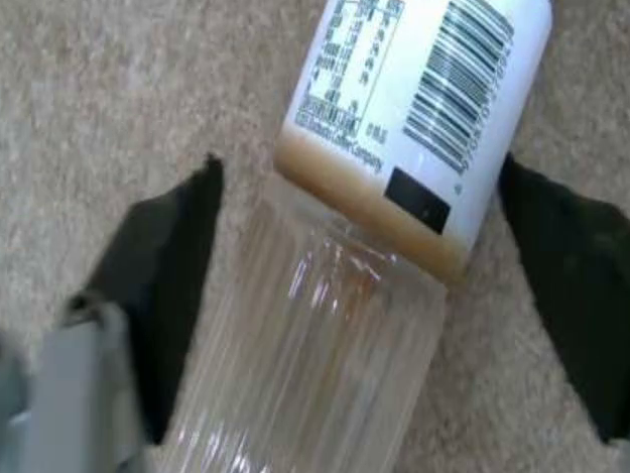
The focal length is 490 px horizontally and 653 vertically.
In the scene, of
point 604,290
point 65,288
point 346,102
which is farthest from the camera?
point 65,288

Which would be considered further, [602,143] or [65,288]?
[65,288]

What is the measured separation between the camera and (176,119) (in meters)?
0.17

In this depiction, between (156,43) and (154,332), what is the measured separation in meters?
0.11

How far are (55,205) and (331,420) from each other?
0.12 meters

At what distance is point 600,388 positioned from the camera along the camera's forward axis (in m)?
0.09

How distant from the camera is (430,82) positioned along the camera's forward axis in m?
0.11

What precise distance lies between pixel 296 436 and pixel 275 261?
0.04 m

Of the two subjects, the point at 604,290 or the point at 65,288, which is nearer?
the point at 604,290

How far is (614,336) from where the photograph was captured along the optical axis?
8.7 cm

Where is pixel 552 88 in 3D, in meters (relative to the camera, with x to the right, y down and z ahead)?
(0.071, -0.033, 0.143)

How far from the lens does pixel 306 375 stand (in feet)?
0.50

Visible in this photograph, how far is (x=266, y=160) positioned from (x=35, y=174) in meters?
0.09

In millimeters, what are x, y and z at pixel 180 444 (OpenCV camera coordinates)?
(-45, 52, 169)

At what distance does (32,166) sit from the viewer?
0.612 ft

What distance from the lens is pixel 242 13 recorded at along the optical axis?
0.547 feet

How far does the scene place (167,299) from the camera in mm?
91
